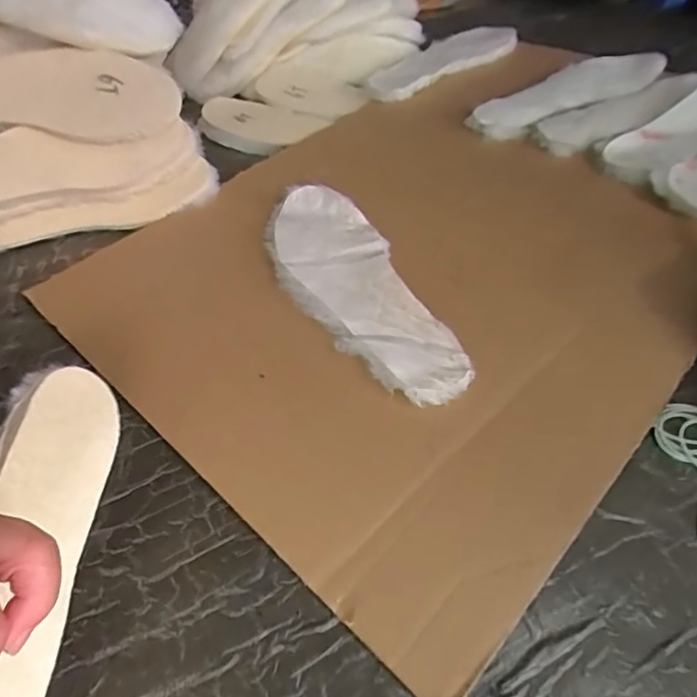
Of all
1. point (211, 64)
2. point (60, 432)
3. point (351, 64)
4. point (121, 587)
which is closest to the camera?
point (60, 432)

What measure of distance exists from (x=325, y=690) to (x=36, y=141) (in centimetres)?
56.4

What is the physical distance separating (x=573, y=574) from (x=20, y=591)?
0.288 meters

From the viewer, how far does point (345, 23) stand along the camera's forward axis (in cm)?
80.1

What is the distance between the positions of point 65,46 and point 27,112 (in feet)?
0.247

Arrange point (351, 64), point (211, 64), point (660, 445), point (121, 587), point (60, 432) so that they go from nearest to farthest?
point (60, 432)
point (121, 587)
point (660, 445)
point (211, 64)
point (351, 64)

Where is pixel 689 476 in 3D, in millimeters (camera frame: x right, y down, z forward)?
(232, 87, 352)

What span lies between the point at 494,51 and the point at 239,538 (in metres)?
0.796

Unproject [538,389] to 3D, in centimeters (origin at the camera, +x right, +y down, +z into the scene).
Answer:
(14.5, 3.1, 39.8)

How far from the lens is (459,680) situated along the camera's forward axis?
273mm

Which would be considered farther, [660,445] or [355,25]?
[355,25]

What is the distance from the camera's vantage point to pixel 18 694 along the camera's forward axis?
0.759 feet

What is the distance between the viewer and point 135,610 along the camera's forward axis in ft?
1.014

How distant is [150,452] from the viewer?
0.386 m

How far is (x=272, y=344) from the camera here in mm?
444

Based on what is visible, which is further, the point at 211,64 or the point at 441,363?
the point at 211,64

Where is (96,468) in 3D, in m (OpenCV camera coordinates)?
(-0.149, 0.071, 0.306)

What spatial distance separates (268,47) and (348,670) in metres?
0.795

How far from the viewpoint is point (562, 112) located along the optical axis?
2.083 feet

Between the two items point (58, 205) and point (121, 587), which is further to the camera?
point (58, 205)

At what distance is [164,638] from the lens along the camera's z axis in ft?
0.979

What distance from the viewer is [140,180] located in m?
0.557

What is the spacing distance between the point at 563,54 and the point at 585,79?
82 mm
